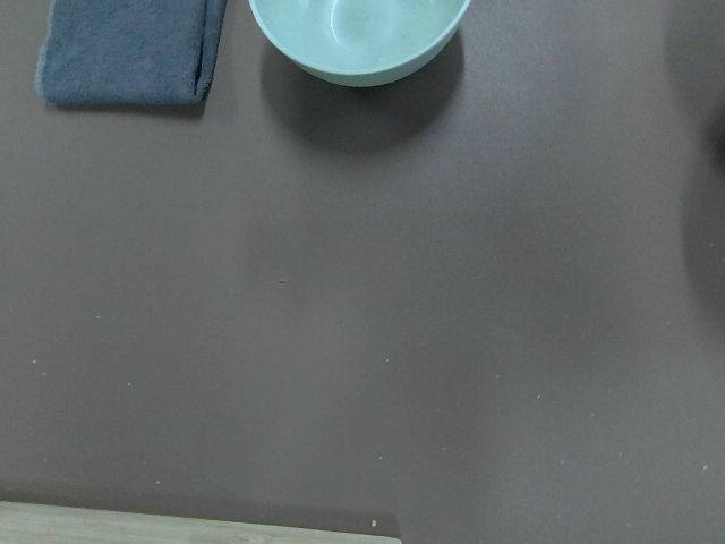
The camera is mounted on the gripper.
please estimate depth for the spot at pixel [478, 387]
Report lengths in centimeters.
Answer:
about 31.3 centimeters
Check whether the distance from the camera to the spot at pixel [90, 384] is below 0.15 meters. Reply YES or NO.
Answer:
NO
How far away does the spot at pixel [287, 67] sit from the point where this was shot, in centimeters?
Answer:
about 35.2 centimeters
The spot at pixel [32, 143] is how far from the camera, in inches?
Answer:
about 14.6 inches
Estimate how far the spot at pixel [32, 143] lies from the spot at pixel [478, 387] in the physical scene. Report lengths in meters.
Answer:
about 0.349 meters
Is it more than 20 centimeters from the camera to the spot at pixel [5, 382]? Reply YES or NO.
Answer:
YES
